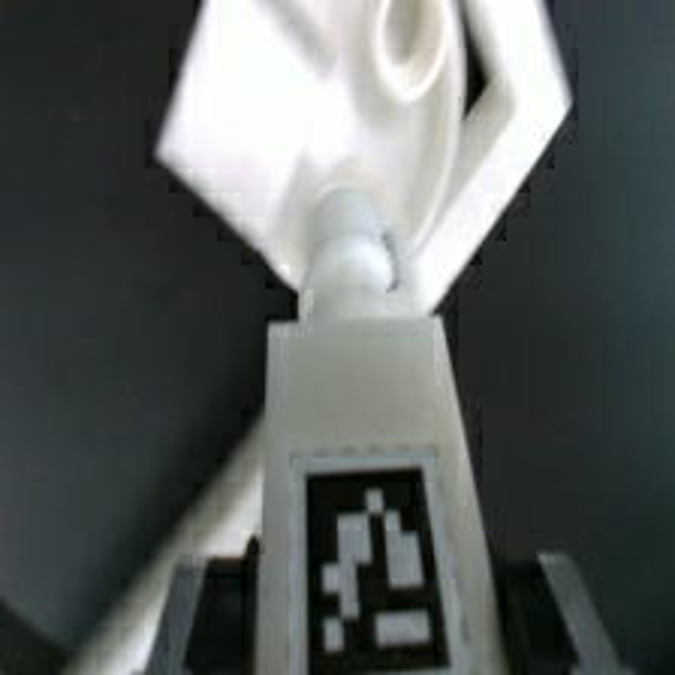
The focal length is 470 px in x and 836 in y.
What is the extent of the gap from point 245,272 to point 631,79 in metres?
0.22

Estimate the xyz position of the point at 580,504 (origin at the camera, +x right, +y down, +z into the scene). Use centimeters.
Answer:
(17.8, 7.3, 35.7)

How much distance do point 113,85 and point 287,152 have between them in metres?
0.12

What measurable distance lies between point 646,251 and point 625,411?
0.07m

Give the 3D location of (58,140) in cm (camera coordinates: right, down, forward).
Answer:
(-13.0, -5.0, 22.0)

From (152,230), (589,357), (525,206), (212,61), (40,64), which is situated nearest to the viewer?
(212,61)

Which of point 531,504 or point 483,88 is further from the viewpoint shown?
point 531,504

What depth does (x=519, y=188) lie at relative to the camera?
27.0cm

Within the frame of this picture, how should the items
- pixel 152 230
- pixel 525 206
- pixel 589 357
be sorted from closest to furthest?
1. pixel 152 230
2. pixel 525 206
3. pixel 589 357

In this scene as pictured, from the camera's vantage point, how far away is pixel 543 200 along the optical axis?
276 millimetres

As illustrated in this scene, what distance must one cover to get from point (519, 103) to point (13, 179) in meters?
0.24

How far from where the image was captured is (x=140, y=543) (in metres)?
0.29

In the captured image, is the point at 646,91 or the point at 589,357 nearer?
the point at 646,91

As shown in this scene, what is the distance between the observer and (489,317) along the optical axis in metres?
0.29

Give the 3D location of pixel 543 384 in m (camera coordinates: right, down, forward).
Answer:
(0.134, 0.019, 0.316)

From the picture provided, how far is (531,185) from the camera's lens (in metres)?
0.27

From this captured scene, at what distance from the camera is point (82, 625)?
0.30 meters

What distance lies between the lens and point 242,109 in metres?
0.14

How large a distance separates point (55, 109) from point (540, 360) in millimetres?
282

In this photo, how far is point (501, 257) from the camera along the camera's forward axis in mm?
281

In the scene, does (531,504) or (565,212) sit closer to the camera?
(565,212)

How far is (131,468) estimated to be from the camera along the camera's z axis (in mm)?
278

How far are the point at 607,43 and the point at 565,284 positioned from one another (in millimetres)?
81
